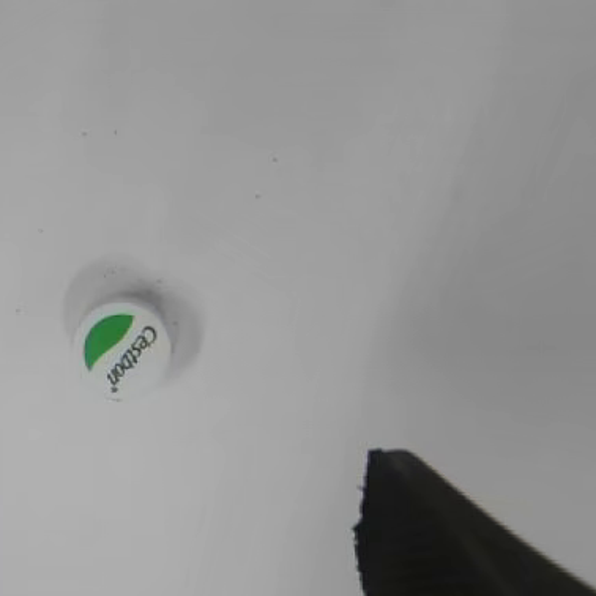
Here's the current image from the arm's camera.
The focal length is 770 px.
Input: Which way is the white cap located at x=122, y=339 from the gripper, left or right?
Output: Left
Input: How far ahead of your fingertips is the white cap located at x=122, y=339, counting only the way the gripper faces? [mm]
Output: About 115 mm
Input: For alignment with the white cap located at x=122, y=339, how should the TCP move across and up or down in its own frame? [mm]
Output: Left 14 mm and down 21 mm
